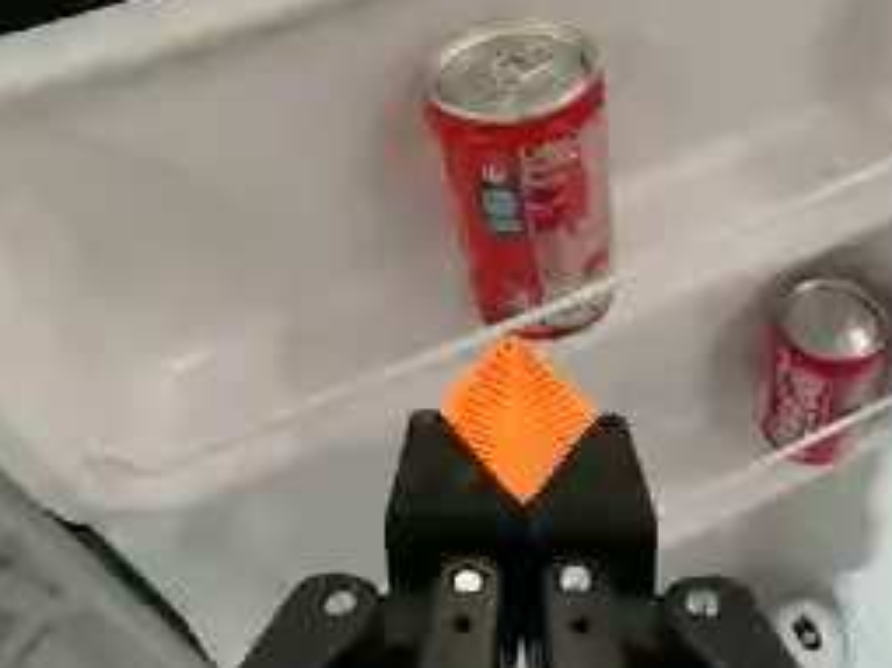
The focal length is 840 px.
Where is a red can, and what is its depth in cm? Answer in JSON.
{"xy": [515, 92], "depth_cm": 23.6}
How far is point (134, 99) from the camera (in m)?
0.230
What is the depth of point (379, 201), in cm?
28.1
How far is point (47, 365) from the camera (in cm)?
25.6
